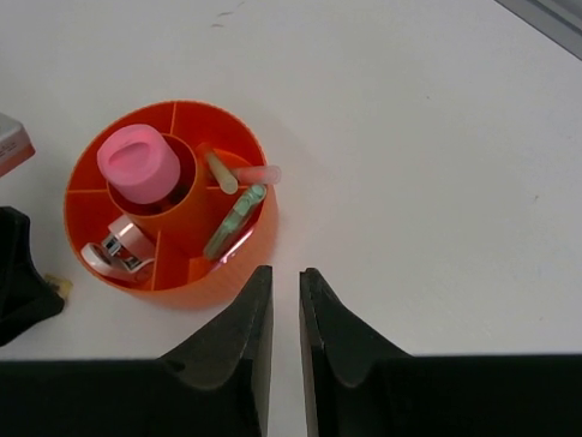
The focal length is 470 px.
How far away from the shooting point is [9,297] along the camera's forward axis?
1.097 feet

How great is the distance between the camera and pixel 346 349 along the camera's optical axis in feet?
0.273

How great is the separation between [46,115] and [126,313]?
0.765ft

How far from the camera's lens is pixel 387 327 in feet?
1.226

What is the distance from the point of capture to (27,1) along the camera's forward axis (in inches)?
21.46

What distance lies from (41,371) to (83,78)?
528 mm

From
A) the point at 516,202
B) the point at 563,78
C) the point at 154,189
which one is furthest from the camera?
the point at 563,78

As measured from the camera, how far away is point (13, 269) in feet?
1.067

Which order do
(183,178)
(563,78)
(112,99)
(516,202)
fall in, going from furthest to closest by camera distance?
(112,99) > (563,78) > (516,202) > (183,178)

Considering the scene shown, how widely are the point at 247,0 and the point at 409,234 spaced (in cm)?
31.4

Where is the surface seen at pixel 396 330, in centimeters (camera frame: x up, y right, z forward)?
(-8.8, 8.3, 37.1)

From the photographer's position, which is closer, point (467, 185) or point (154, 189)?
point (154, 189)

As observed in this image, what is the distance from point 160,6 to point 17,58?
0.167 metres

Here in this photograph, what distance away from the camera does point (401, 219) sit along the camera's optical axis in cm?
40.6

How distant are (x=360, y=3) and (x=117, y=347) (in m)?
0.413

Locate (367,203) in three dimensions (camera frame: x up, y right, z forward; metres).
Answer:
(0.013, 0.067, 0.414)

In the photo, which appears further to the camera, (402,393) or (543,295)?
(543,295)

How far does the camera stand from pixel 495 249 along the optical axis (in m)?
0.389

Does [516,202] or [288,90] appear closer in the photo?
[516,202]

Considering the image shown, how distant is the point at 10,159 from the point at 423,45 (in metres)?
0.380

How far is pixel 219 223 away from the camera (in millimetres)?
357

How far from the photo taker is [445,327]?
14.61 inches

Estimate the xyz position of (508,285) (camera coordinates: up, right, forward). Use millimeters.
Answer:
(-53, 175, 378)
